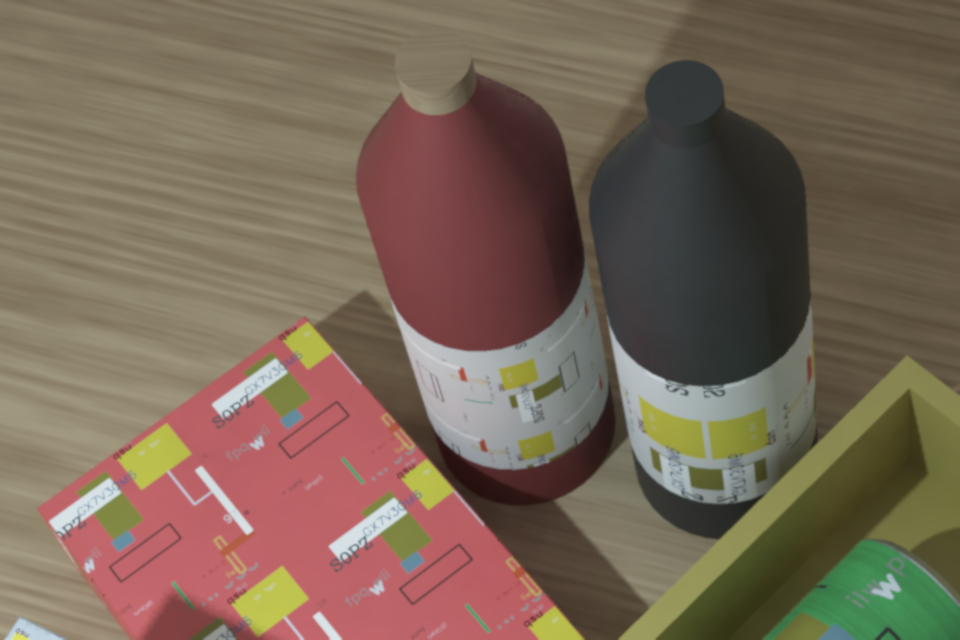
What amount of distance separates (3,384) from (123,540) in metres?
0.158

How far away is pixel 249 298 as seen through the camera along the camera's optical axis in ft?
4.479

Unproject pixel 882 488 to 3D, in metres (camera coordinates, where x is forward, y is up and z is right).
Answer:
(1.264, -0.079, 0.190)

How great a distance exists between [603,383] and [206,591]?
207 mm

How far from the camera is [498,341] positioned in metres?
1.147

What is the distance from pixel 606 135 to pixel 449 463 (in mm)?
206

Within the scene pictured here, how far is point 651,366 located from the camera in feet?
3.714

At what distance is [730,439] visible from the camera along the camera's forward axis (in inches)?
46.25

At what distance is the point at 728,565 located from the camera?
1.177 m

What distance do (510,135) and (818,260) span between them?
1.005 ft

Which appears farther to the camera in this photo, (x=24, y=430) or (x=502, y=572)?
(x=24, y=430)

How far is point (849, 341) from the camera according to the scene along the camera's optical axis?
1.308m

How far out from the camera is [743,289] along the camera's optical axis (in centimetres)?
106.7

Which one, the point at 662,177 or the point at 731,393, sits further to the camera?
the point at 731,393

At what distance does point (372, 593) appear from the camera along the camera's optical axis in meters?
1.210

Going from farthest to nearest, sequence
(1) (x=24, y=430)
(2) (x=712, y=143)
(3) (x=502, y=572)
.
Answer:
(1) (x=24, y=430), (3) (x=502, y=572), (2) (x=712, y=143)

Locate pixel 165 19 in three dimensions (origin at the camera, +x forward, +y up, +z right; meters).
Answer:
(1.459, 0.163, -0.171)

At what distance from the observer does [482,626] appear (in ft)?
3.921

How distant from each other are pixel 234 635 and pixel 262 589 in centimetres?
2.5

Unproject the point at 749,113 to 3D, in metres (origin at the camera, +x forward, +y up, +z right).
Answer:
(1.380, 0.106, 0.139)

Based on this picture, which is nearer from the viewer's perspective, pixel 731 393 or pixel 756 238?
pixel 756 238

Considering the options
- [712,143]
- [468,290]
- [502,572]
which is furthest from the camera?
[502,572]

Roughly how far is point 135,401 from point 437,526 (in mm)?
203
